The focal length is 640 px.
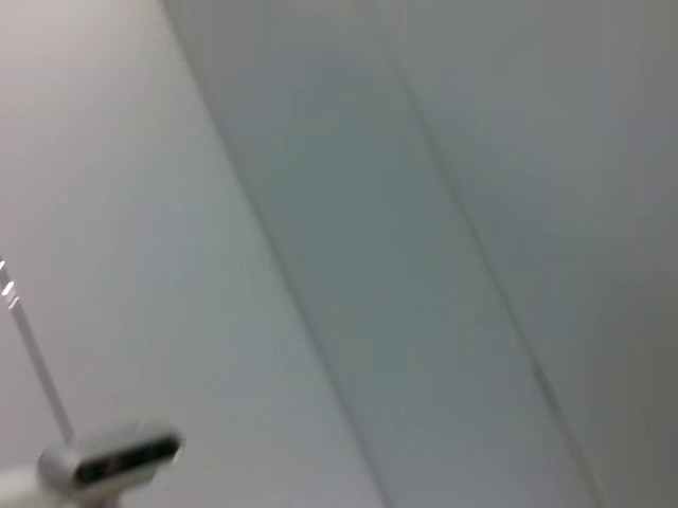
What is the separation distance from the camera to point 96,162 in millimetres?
877

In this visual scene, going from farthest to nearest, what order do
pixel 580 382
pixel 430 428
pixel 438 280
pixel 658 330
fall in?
1. pixel 430 428
2. pixel 438 280
3. pixel 580 382
4. pixel 658 330

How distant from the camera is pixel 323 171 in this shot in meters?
0.800

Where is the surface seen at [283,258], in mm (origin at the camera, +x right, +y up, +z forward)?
(-93, -5, 951)

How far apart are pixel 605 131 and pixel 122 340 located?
0.651m

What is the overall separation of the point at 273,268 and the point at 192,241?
0.404 feet

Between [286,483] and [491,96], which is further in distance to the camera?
[286,483]

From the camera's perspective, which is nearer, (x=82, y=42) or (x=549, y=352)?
(x=549, y=352)

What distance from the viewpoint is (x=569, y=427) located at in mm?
607

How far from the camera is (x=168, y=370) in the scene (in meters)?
0.870

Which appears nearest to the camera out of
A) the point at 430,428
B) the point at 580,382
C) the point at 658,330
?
the point at 658,330

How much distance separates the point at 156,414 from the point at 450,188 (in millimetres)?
508

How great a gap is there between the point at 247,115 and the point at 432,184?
0.376m

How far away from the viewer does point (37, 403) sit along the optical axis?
80.1 centimetres

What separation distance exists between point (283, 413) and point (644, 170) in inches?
24.49

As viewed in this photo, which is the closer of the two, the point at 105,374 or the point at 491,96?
the point at 491,96

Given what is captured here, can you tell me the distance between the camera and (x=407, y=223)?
2.279ft

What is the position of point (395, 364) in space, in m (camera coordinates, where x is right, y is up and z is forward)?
(0.064, -0.141, 0.830)

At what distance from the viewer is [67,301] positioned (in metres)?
0.838

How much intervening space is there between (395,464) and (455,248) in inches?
16.57

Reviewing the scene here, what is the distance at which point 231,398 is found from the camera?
0.895 meters

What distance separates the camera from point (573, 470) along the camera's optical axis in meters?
0.626

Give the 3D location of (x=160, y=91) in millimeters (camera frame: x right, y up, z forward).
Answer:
(-266, 236, 928)
